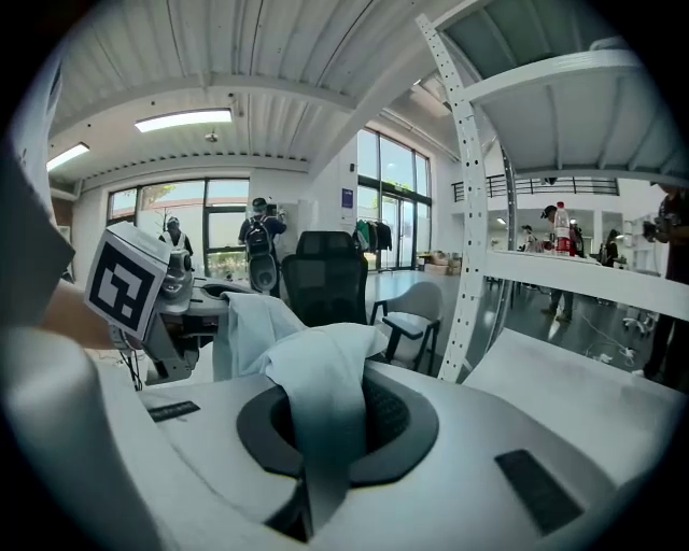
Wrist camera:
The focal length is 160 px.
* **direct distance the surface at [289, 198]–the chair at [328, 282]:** 2.79m
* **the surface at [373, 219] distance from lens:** 4.33m
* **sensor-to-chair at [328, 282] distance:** 0.93m
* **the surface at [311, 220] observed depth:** 3.21m
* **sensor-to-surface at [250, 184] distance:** 2.59m
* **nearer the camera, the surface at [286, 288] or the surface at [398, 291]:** the surface at [286, 288]
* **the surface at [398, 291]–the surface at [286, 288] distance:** 2.64m
